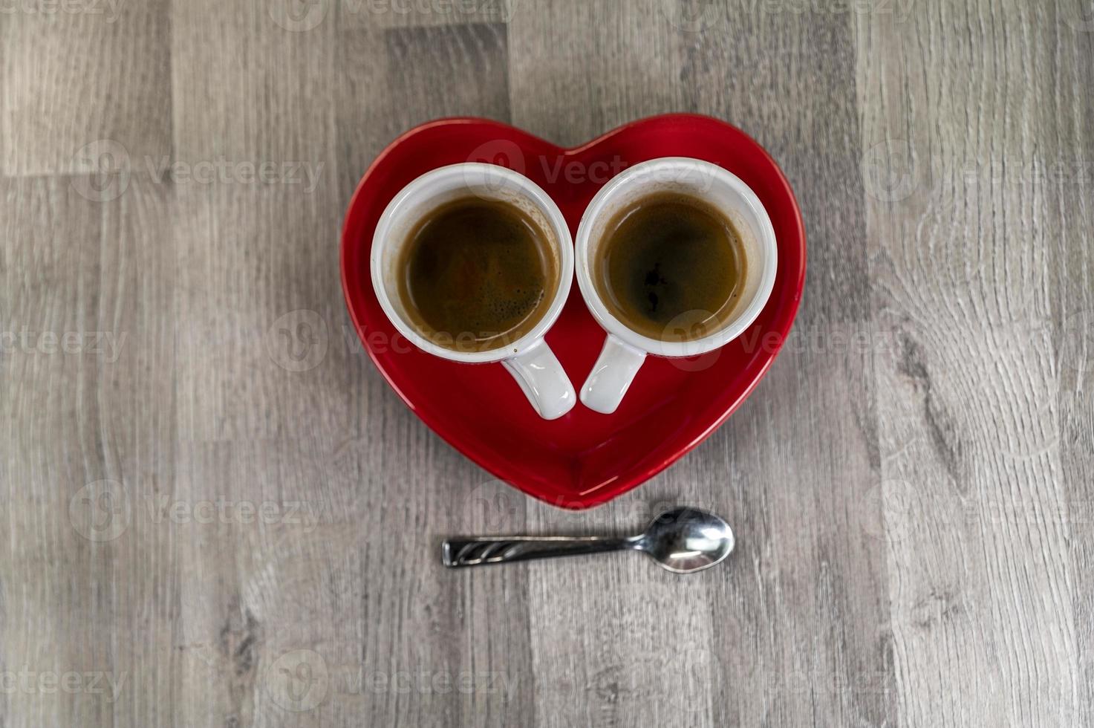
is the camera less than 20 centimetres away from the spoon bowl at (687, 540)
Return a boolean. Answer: False
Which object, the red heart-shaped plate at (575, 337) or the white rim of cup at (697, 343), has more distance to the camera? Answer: The red heart-shaped plate
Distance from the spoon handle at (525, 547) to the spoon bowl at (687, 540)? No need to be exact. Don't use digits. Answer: Six centimetres
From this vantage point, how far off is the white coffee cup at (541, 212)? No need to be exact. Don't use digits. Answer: Thirty-five centimetres
